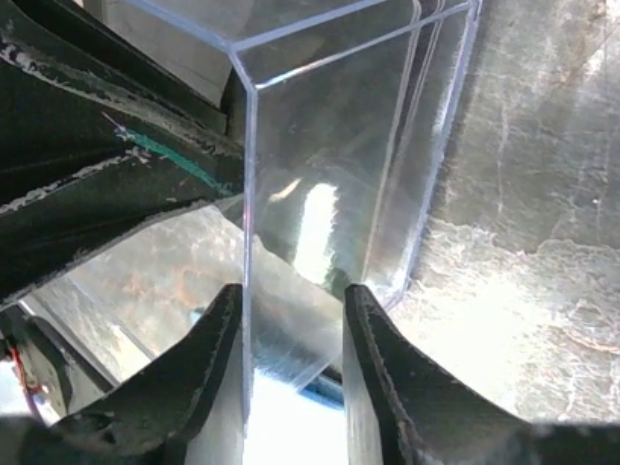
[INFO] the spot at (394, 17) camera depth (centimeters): 14
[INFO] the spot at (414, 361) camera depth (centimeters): 10
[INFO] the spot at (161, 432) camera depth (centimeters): 7
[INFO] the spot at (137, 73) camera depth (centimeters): 15
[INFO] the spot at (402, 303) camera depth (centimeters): 19
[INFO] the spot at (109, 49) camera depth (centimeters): 14
